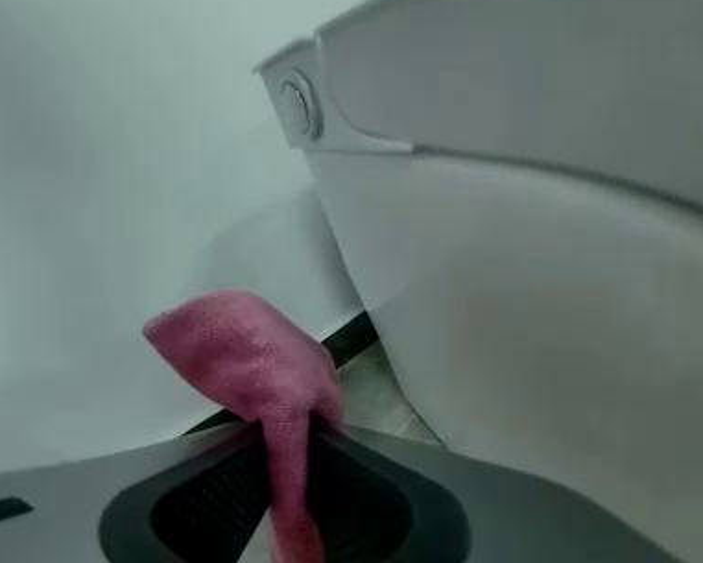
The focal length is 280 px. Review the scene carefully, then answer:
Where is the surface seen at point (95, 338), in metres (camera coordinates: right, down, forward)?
(-0.340, 0.077, 0.272)

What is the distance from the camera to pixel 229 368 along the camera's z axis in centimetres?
9.6

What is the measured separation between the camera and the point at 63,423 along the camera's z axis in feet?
0.882

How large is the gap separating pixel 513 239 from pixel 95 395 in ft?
1.725

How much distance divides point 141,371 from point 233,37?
0.475 m

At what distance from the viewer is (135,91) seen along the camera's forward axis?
0.211 m

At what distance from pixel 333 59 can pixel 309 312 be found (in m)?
0.398

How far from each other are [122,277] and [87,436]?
31.9cm

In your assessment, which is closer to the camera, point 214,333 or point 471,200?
point 214,333

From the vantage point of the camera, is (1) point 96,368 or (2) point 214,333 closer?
(2) point 214,333

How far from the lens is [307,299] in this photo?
46.5 centimetres

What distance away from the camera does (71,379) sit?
263 millimetres

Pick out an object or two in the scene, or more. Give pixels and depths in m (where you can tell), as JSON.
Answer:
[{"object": "cloth", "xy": [253, 357], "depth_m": 0.097}, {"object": "round button", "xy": [297, 104]}]

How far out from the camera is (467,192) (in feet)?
0.411

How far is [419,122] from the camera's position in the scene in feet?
0.394

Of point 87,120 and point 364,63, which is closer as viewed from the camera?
point 364,63

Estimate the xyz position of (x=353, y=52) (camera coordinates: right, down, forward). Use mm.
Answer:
(5, -111, 117)

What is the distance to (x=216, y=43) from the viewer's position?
0.240 meters
